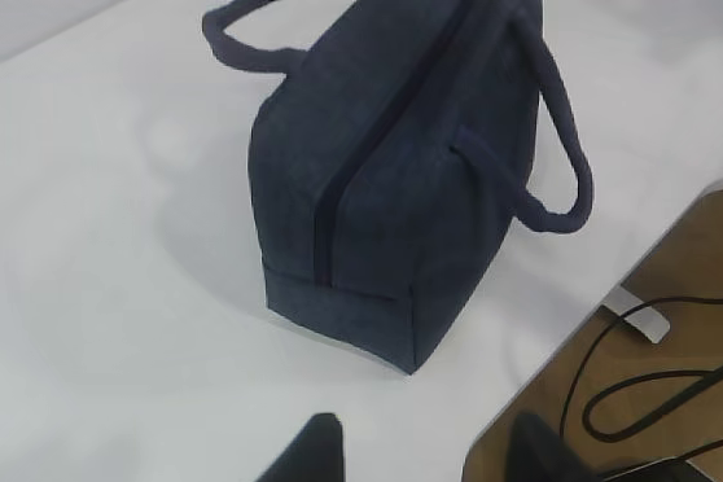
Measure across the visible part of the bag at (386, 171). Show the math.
Real size ≈ 20.6 cm
Edge pixels: (251, 203), (574, 127)
Size in pixels = √((574 - 251)² + (203 - 127)²) = 332 px
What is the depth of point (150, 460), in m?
0.421
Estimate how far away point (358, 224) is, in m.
0.325
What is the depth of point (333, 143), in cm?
33.1
